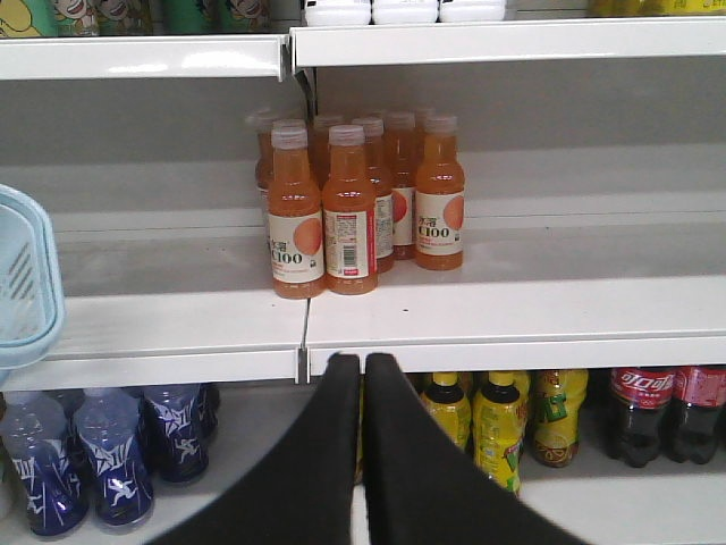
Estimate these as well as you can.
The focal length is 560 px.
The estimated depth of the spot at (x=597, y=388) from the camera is eighty-seven centimetres.
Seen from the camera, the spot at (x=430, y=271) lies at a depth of seventy-three centimetres.
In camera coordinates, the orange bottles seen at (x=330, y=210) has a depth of sixty-four centimetres.
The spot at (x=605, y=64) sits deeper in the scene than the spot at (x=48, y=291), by thirty-four centimetres.
